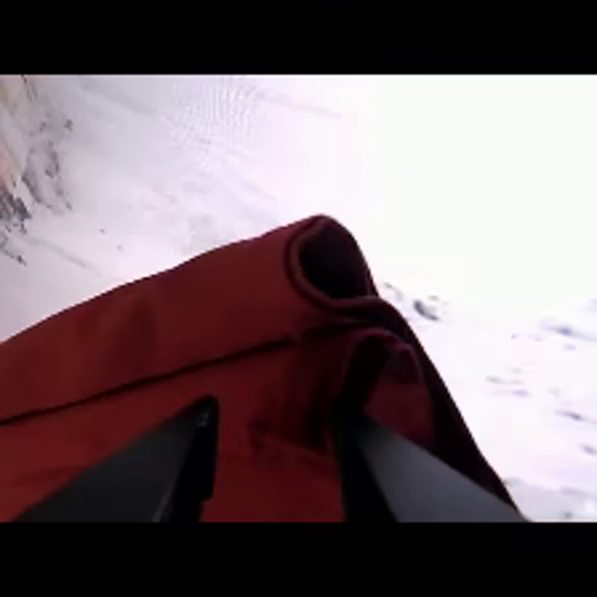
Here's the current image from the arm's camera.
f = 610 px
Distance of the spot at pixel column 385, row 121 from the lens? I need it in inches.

The spot at pixel column 385, row 121 lies at roughly 6.9 inches from the camera.

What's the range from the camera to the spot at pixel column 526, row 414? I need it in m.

From the viewpoint of this photo, the spot at pixel column 526, row 414 is 0.182 metres away.

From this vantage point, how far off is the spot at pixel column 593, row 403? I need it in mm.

The spot at pixel column 593, row 403 sits 170 millimetres from the camera.

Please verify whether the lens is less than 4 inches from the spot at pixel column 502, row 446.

nope

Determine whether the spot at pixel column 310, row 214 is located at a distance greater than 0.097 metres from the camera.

yep

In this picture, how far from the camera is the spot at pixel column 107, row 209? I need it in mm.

Measured from the camera, the spot at pixel column 107, row 209 is 255 millimetres away.

